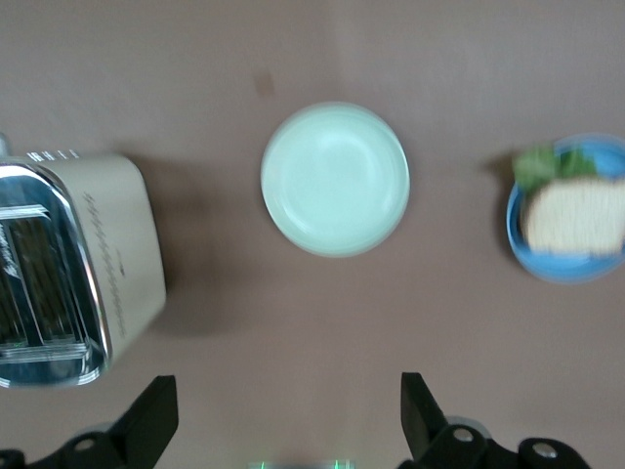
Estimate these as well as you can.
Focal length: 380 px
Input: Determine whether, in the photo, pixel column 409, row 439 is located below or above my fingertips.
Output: Pixel column 409, row 439 appears below the fingertips in the photo.
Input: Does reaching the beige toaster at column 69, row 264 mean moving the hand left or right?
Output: Relative to the end effector, the beige toaster at column 69, row 264 falls on the left.
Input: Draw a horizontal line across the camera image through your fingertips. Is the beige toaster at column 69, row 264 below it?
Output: No.
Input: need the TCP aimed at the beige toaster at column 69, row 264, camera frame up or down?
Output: In my own camera frame, to point at the beige toaster at column 69, row 264 I have to go up.
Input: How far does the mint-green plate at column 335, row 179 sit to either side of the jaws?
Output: The TCP must translate sideways to align with the mint-green plate at column 335, row 179, by 37 millimetres to the right.
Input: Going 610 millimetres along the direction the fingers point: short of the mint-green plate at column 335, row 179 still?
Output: no
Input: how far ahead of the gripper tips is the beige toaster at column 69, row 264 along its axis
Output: The along-axis distance from the fingertips to the beige toaster at column 69, row 264 works out to 219 millimetres.
